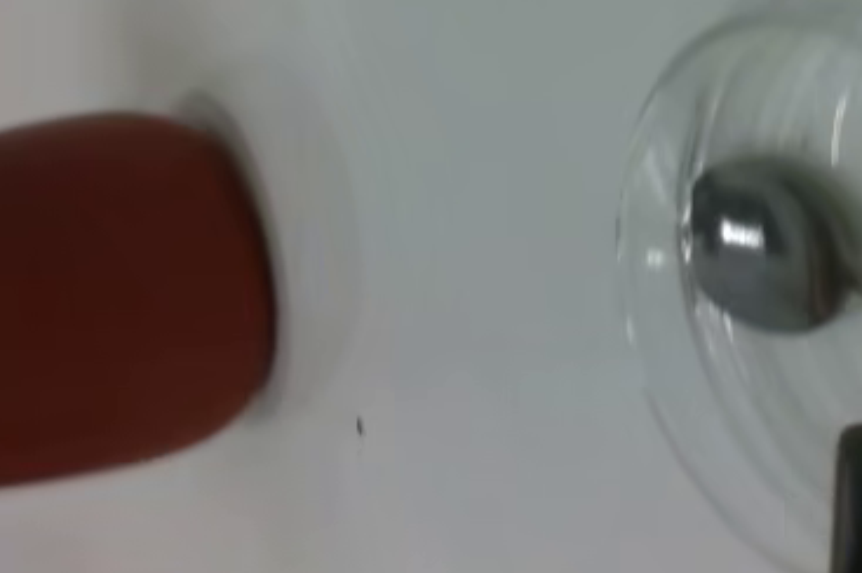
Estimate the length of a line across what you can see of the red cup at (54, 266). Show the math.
Physical span ≈ 8.7 cm
Edges: (29, 126), (92, 468)
Apparent span = √((92 − 29)² + (468 − 126)²) = 348 px
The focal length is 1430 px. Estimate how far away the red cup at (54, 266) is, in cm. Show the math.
Distance = focal length × physical span / apparent span = 1430 × 8.7 / 348 = 35.7 cm
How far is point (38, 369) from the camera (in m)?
0.320
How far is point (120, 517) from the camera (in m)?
0.511
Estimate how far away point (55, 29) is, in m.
0.493
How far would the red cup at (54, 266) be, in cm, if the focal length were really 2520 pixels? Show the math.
Distance = focal length × physical span / apparent span = 2520 × 8.7 / 348 = 63.0 cm
